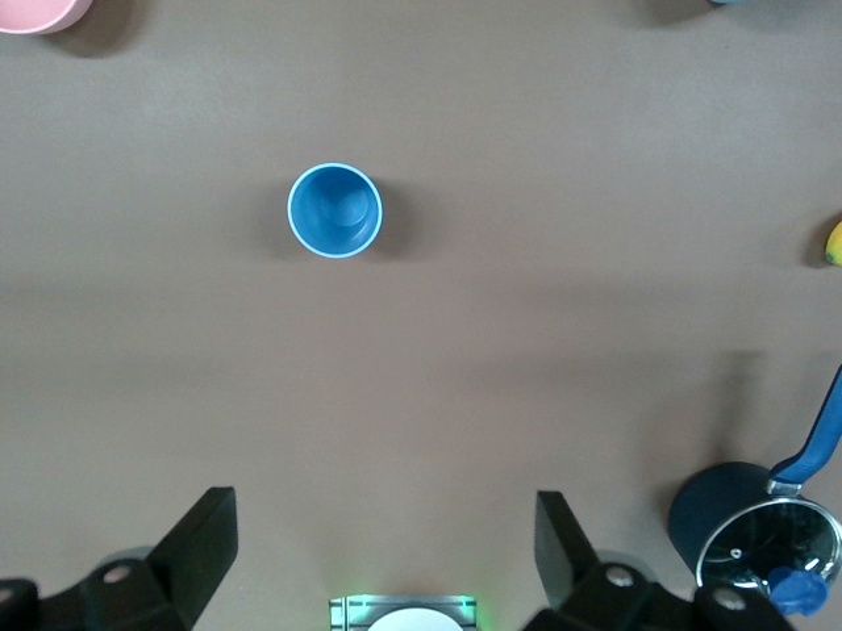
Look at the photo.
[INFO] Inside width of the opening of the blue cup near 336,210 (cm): 7.2
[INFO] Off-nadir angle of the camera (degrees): 17
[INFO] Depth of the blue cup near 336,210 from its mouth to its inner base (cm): 10.4
